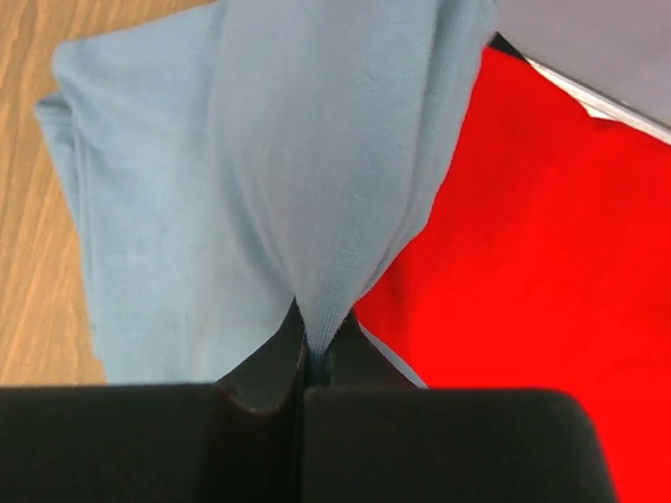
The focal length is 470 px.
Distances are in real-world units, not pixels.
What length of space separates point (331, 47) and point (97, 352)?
24.2 centimetres

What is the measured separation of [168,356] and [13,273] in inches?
4.68

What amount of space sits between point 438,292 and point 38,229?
0.811ft

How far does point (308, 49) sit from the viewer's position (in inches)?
6.42

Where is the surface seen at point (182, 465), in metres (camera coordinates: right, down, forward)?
(-0.011, 0.015, 0.033)

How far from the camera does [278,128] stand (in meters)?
0.169

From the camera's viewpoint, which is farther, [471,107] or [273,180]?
[471,107]

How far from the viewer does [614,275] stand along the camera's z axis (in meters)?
0.253

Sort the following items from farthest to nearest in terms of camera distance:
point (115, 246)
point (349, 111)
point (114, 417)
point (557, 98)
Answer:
point (115, 246), point (557, 98), point (349, 111), point (114, 417)

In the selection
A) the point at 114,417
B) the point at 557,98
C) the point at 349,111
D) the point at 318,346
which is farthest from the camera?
the point at 557,98

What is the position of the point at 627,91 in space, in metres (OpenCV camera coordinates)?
(0.204, -0.111, 0.315)

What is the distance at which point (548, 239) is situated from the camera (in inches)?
9.85

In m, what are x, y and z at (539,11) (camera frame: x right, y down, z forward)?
(0.111, -0.131, 0.246)

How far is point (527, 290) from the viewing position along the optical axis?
251mm

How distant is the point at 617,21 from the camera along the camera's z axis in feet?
0.767

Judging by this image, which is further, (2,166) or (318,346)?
(2,166)

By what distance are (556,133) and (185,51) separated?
20.9 centimetres

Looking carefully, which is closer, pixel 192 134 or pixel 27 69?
pixel 192 134

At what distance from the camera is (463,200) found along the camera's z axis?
24.9cm

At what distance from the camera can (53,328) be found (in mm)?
300

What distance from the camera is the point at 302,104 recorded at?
16.2 cm

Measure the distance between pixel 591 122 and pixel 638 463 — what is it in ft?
0.630

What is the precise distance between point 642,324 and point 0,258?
38.5 centimetres
